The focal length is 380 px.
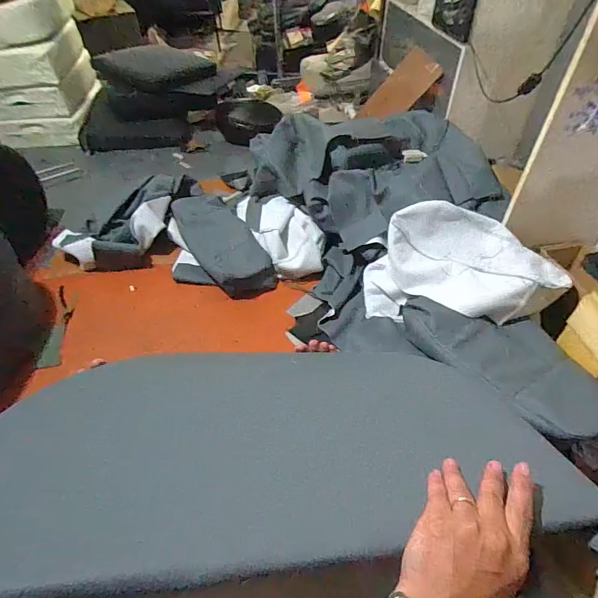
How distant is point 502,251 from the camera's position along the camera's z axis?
37.00 inches

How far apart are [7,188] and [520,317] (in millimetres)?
1429

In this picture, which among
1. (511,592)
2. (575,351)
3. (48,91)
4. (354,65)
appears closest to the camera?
(511,592)

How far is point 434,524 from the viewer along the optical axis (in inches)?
12.65

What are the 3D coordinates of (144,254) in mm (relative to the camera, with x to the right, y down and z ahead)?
(-471, -135, 1150)

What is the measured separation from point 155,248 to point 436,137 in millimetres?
942

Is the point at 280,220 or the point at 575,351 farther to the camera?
the point at 280,220

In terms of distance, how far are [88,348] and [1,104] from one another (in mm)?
1086

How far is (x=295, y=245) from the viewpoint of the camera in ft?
3.690

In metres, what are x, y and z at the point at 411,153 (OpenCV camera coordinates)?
(0.334, -0.434, 1.122)

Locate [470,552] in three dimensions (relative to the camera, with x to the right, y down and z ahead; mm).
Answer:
(136, 202, 301)

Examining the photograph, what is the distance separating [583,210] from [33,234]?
61.10 inches

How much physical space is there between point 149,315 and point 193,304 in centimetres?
12.1

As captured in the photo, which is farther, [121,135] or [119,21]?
[119,21]

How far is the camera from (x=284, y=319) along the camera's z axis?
1034 millimetres

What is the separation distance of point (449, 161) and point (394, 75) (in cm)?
52.5

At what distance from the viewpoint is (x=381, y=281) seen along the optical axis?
1.036m

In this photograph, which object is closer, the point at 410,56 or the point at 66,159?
the point at 410,56

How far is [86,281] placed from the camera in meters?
1.099

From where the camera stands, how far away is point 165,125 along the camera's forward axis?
1755 mm

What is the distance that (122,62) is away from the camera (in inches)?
66.22

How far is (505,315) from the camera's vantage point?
2.813ft

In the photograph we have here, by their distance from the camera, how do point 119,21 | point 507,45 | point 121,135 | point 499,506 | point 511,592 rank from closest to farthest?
point 511,592
point 499,506
point 507,45
point 121,135
point 119,21
